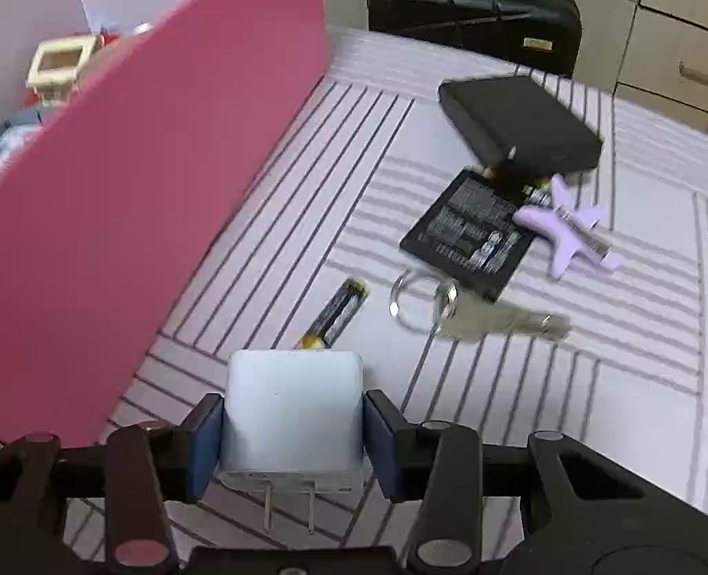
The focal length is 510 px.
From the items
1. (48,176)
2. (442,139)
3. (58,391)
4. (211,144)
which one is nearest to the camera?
(48,176)

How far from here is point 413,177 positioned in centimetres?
25.8

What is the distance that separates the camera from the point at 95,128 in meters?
0.14

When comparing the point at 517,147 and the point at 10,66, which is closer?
the point at 517,147

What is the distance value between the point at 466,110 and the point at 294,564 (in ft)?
0.82

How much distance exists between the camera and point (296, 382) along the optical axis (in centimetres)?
13.2

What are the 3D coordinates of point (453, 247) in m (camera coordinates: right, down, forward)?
(0.044, -0.018, 0.224)

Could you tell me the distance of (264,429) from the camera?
125 millimetres

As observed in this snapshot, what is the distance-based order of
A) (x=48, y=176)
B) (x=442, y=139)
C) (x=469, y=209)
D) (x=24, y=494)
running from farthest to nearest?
(x=442, y=139) > (x=469, y=209) > (x=48, y=176) > (x=24, y=494)

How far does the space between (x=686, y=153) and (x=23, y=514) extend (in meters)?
0.37

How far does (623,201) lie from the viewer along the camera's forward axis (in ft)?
0.83

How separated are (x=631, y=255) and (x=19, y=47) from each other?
0.41 metres

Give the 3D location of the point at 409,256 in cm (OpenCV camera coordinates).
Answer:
(2.5, -1.4, 22.9)

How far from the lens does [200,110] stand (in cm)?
19.5

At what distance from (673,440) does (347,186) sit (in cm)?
19.4

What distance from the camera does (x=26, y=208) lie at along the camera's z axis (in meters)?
0.12

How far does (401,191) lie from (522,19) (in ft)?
2.10

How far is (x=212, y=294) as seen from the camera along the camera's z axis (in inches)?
8.55

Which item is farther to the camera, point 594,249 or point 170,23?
point 594,249

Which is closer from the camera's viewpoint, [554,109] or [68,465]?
[68,465]

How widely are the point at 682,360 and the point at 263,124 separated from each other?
0.23 m

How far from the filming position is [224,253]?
0.23 meters

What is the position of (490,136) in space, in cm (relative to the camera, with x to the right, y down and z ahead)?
(6.9, -7.4, 24.0)
